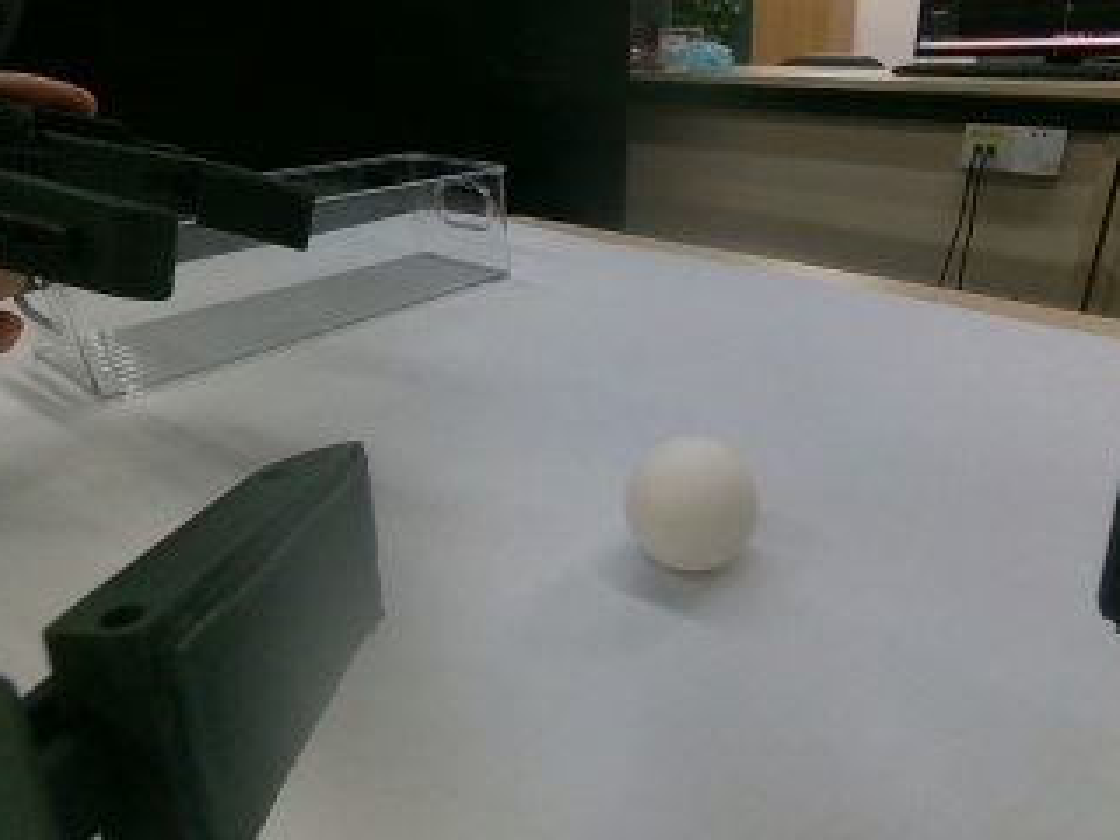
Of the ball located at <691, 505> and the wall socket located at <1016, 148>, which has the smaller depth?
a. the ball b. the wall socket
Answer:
a. the ball
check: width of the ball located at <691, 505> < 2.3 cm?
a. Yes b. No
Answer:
b. No
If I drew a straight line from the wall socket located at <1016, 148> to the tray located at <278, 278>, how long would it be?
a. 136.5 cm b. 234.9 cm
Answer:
a. 136.5 cm
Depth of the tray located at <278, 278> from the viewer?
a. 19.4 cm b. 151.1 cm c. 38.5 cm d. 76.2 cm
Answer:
c. 38.5 cm
